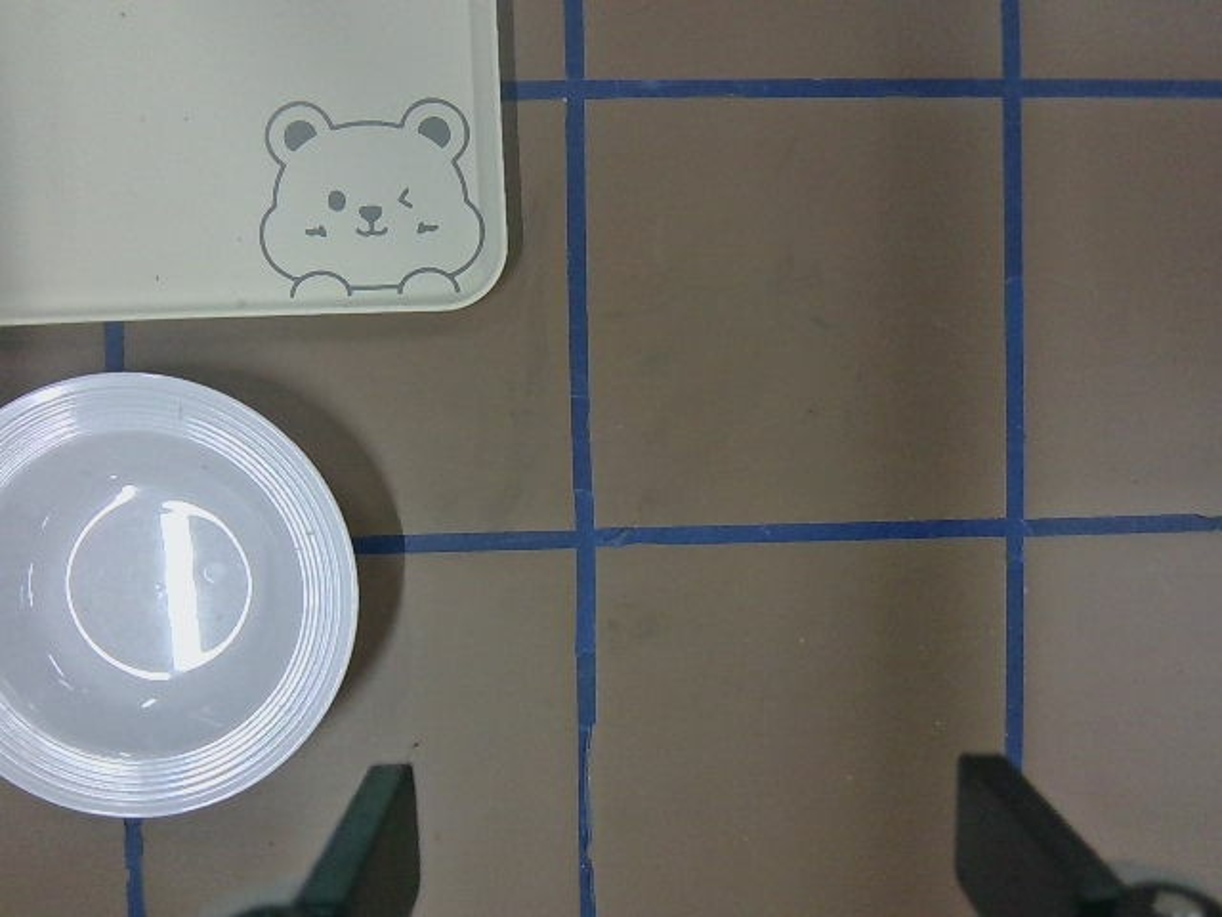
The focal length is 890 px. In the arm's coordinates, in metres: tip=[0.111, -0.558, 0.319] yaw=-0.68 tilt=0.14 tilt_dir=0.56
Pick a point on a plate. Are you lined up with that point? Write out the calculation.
Plate: at (180, 568)
Where the gripper would land: (613, 578)
Gap right in the image ≈ -0.227 m
Gap up in the image ≈ 0.013 m
Image right, in the arm's axes = (cos(yaw), sin(yaw)) = (cos(-0.68), sin(-0.68)) = (0.778, -0.629)
Image up, in the arm's axes = (-sin(yaw), cos(yaw)) = (0.629, 0.778)
Move = gap right × image right + gap up × image up = -0.227 × (0.778, -0.629) + 0.013 × (0.629, 0.778) = (-0.168, 0.153) m
New position = tip + move = (0.111, -0.558) + (-0.168, 0.153) = (-0.057, -0.405) m
Length of the move = √((-0.168)² + 0.153²) = 0.227 m
Lined up (within 0.02 m)? 0.227 ≥ 0.02, so no
